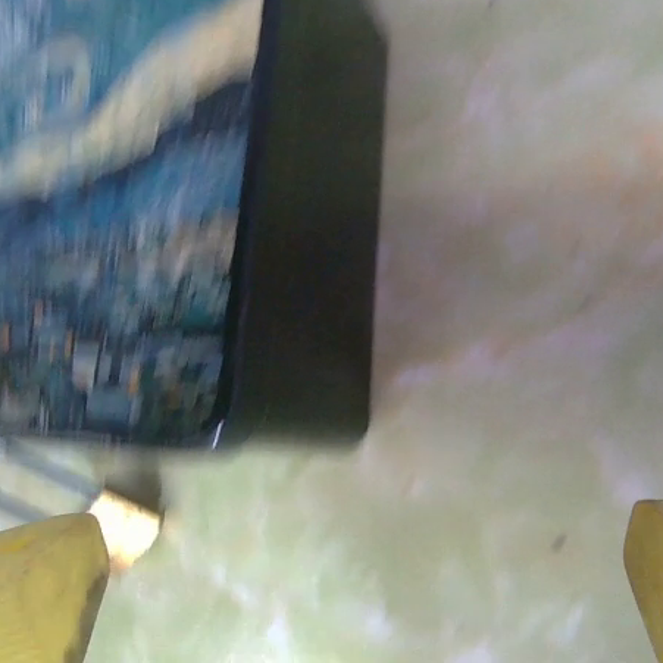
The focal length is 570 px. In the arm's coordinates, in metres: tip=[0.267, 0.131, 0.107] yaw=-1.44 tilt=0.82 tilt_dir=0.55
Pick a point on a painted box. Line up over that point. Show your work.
Painted box: at (133, 144)
Going straight down, the gripper lands at: (490, 509)
Error right in the image ≈ -0.067 m
Error up in the image ≈ 0.096 m
Image right, in the arm's axes = (cos(yaw), sin(yaw)) = (cos(-1.44), sin(-1.44)) = (0.130, -0.991)
Image up, in the arm's axes = (-sin(yaw), cos(yaw)) = (0.991, 0.130)
Move = error right × image right + error up × image up = -0.067 × (0.130, -0.991) + 0.096 × (0.991, 0.130) = (0.086, 0.079) m
Target = tip + move = (0.267, 0.131) + (0.086, 0.079) = (0.353, 0.210) m
Length of the move = √(0.086² + 0.079²) = 0.117 m
Lined up before moving (within 0.02 m)? 0.117 ≥ 0.02, so no
